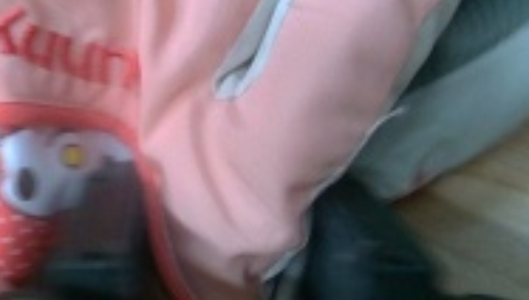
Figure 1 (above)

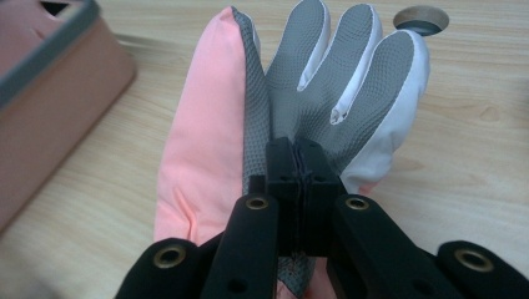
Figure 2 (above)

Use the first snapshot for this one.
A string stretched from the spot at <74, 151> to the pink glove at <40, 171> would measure 6 mm.
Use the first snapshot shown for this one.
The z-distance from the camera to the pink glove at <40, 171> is 86 mm.
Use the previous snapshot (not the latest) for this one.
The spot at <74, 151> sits 89 mm from the camera.
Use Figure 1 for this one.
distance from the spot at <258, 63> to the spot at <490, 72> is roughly 33 mm
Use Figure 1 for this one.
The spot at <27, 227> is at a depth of 85 mm.
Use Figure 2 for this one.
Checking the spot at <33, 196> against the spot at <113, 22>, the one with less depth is the spot at <33, 196>.
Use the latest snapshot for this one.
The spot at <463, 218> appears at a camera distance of 170 mm.
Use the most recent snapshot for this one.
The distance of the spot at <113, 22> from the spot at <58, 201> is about 287 mm.
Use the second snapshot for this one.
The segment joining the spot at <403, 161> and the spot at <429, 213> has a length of 41 mm.
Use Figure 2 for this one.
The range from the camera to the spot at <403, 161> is 198 mm.
